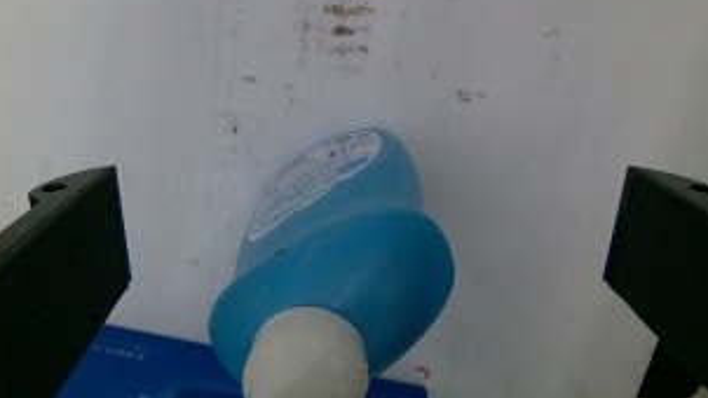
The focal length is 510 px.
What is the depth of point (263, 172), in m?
0.313
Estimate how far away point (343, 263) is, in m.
0.151
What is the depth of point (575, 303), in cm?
32.4
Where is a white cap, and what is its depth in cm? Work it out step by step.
Pixel: (305, 378)
Opposite edges: (242, 377), (366, 384)
Span in pixels = √((366 - 242)² + (384 - 377)²) = 124 px
Real span ≈ 3.2 cm
Depth = focal length · real span / span in pixels = 510 · 3.2 / 124 = 13.2 cm
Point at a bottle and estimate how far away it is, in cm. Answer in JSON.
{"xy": [334, 298], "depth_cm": 14.5}
